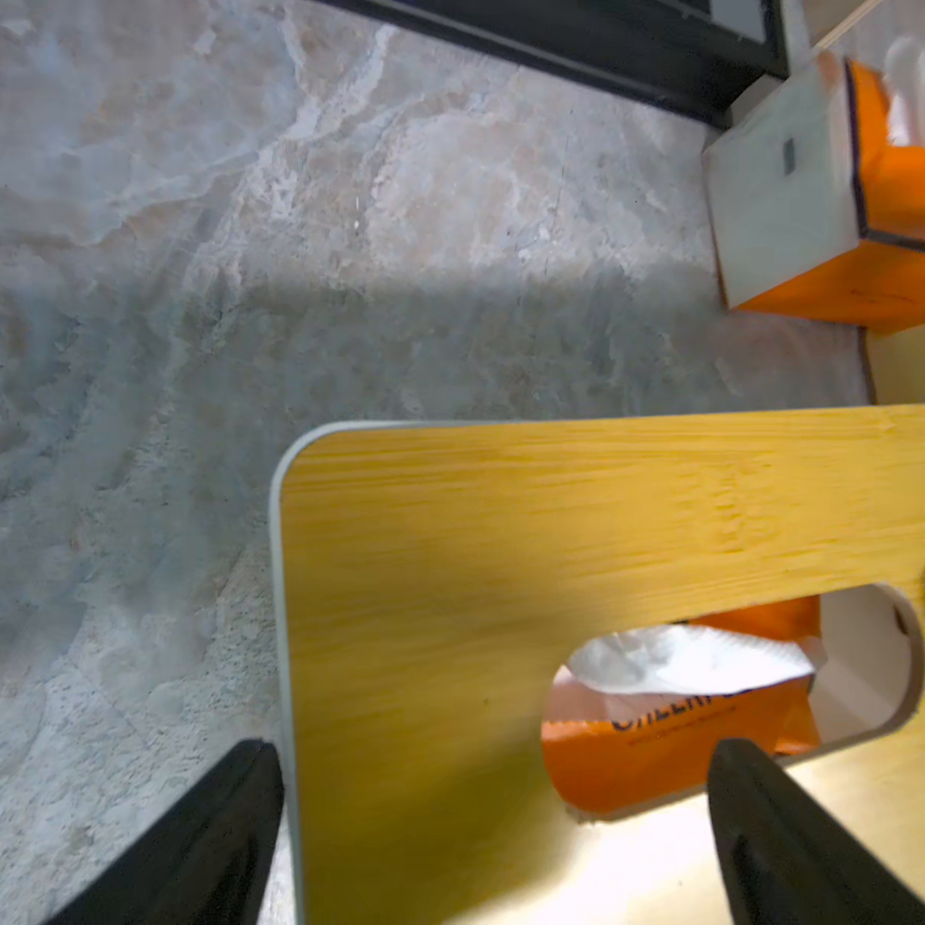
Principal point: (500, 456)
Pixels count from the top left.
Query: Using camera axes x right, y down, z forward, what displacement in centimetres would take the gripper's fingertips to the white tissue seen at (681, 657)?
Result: 4.6, -0.7, 3.3
